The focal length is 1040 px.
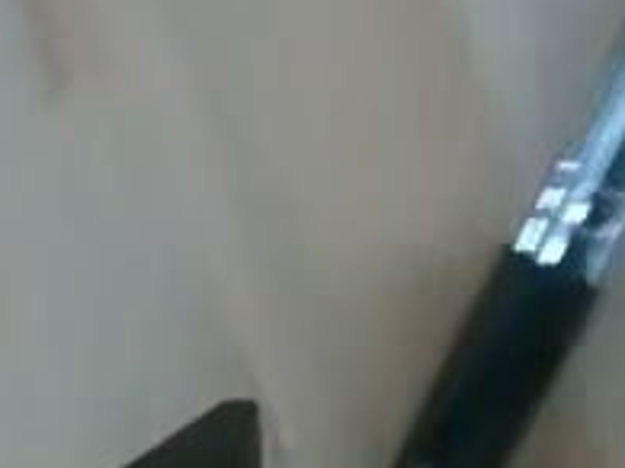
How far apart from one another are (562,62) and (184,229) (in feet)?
0.17

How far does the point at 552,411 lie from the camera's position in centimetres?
11.8

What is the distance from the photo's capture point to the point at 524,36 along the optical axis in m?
0.12

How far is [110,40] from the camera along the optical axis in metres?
0.14

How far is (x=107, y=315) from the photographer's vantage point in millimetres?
138

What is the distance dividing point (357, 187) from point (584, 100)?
29 mm

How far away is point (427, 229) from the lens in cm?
12.2

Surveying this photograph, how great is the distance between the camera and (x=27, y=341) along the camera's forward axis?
0.14 meters

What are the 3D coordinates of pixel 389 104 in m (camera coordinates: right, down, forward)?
(0.009, -0.015, 0.123)

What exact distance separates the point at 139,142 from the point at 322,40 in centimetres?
2.8

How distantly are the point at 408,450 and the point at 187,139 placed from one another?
0.155 feet

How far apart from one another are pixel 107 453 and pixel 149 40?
0.178ft

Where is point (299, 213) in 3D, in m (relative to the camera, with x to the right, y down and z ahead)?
(-0.001, -0.002, 0.128)

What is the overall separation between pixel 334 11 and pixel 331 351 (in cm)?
4.1

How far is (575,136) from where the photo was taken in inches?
4.49

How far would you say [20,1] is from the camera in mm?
140

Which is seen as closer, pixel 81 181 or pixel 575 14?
pixel 575 14

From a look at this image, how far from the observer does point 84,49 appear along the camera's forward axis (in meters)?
0.14

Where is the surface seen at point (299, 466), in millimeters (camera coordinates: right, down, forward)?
(-1, 29, 129)
